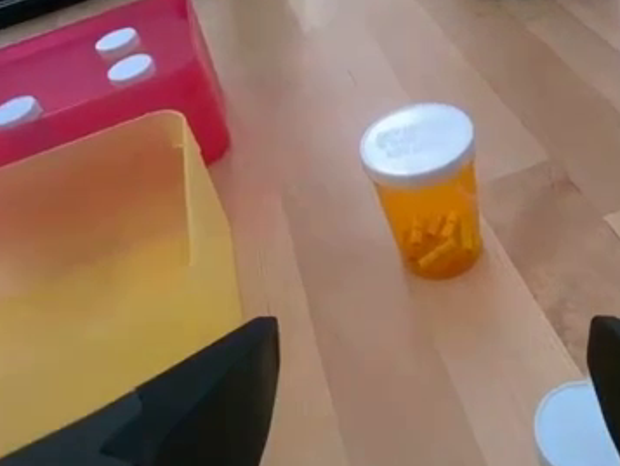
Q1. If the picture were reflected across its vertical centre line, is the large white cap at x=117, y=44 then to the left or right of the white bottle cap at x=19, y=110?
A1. left

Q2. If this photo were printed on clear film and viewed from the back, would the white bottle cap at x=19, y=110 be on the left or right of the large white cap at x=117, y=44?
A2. right

